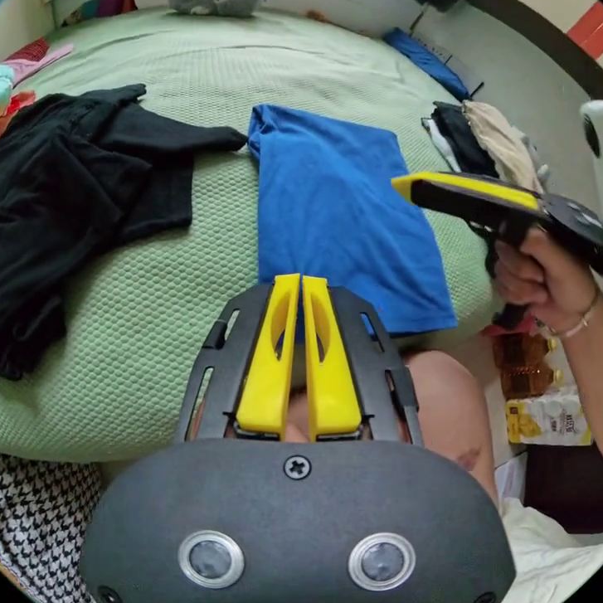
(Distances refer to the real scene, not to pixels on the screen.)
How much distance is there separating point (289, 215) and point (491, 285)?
0.432 m

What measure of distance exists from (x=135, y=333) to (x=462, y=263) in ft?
1.655

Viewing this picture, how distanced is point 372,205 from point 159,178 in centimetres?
30.2

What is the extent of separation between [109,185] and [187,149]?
4.25 inches

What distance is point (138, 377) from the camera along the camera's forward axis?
0.200 meters

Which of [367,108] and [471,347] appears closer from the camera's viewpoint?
[367,108]

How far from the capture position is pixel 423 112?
526 millimetres

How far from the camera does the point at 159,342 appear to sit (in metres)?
0.215

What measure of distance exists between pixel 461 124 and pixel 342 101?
0.301 meters

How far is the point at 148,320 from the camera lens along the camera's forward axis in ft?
0.702

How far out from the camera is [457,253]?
0.363m

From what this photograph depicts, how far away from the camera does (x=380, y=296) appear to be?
282mm

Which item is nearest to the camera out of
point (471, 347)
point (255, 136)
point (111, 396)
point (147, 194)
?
point (111, 396)

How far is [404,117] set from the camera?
46.0cm

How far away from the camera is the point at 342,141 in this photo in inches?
13.81

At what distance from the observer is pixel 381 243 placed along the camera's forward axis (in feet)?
1.021

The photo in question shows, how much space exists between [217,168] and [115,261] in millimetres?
175

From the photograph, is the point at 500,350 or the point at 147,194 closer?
the point at 147,194

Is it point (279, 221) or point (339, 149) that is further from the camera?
point (339, 149)

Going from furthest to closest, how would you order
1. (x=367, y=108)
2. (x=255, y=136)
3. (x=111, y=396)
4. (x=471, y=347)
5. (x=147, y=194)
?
(x=471, y=347) → (x=367, y=108) → (x=255, y=136) → (x=147, y=194) → (x=111, y=396)

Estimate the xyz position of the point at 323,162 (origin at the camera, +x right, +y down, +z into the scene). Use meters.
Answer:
(0.034, -0.213, 0.319)

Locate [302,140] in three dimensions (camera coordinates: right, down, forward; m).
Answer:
(0.001, -0.255, 0.317)

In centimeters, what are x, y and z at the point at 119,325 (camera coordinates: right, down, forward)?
(-19.2, 2.7, 20.1)
